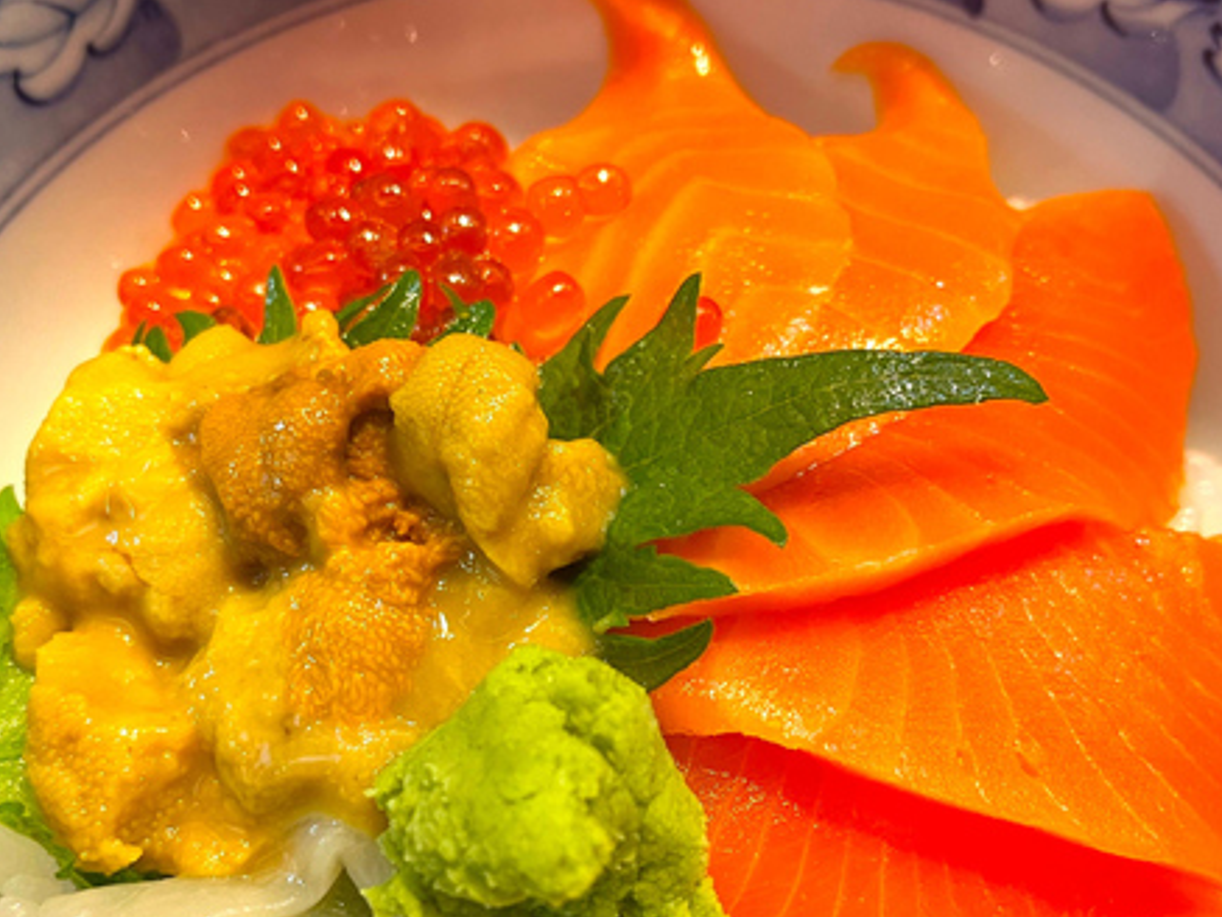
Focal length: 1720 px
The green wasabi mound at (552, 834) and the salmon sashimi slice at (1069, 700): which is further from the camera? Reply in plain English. The farther one is the salmon sashimi slice.
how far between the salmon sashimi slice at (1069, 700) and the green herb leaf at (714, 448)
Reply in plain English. Around 1.4 inches, point to point.
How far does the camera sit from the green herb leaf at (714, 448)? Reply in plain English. Depth: 5.4 inches.
